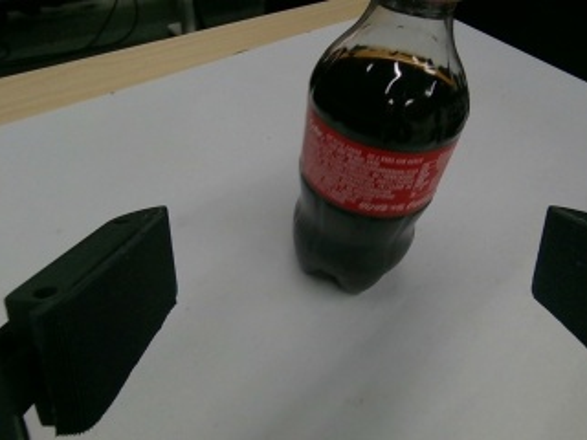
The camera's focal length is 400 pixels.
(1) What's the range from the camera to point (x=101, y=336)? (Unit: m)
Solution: About 0.071 metres.
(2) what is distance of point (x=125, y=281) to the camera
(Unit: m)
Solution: 0.078 metres, roughly.
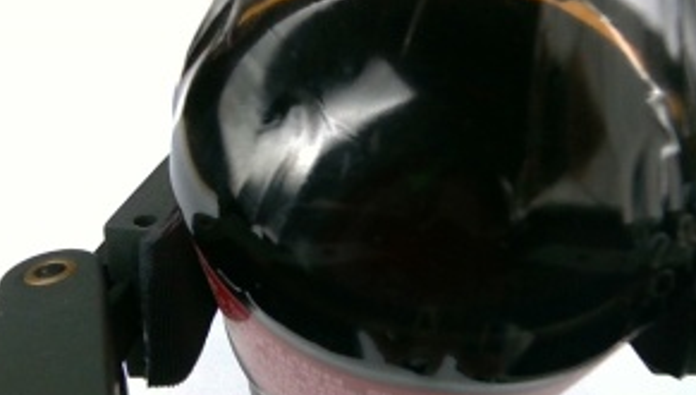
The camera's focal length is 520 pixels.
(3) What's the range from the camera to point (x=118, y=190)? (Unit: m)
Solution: About 0.253 metres.
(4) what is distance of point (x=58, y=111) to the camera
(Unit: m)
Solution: 0.283 metres, roughly.
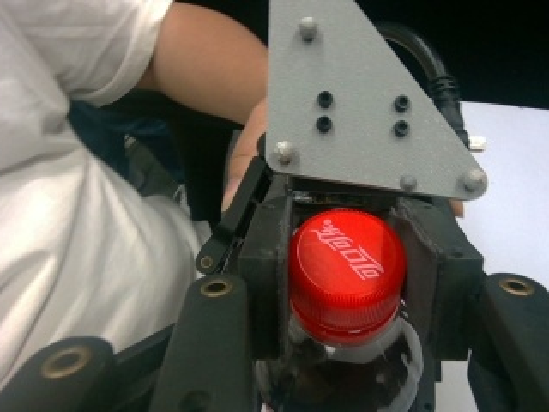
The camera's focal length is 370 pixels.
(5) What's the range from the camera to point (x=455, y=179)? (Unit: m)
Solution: About 0.093 metres.
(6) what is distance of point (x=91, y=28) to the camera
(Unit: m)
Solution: 0.321 metres, roughly.
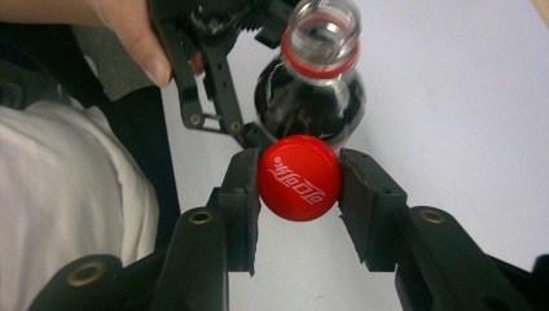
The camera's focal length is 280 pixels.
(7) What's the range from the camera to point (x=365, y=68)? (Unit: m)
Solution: About 0.345 metres.
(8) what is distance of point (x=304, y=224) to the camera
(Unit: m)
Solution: 0.294 metres, roughly.
